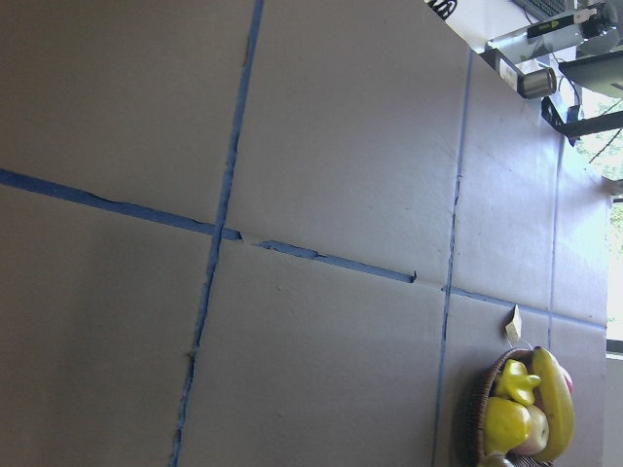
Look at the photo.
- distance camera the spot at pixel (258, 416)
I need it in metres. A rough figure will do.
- 0.43 m
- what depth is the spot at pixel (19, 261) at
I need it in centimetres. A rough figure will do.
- 30 cm
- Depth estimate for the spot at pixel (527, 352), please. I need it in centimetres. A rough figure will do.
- 74 cm
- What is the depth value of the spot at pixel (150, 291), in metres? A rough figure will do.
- 0.36 m
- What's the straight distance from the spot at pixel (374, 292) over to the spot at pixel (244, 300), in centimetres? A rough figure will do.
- 19 cm
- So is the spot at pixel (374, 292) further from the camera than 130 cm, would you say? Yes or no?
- No
